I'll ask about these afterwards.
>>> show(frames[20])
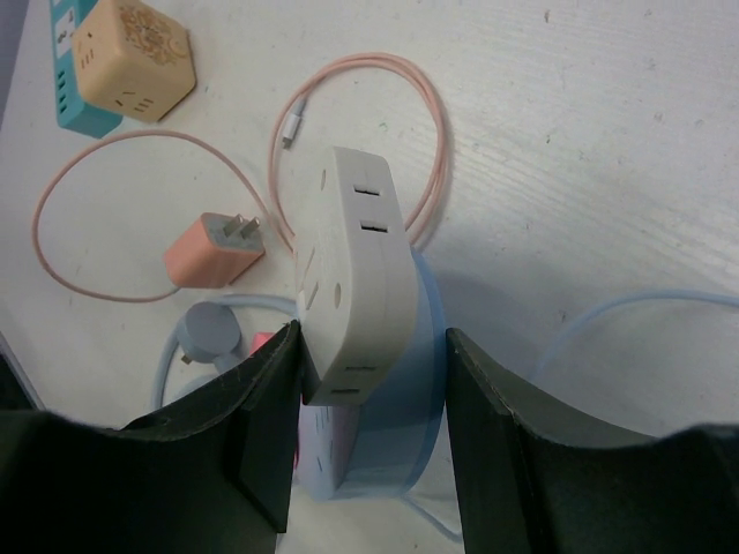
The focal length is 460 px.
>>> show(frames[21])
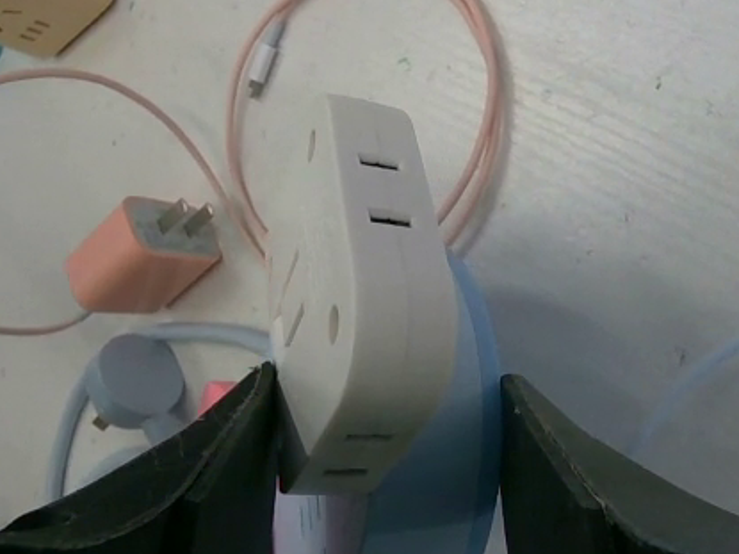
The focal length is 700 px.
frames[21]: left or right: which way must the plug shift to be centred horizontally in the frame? right
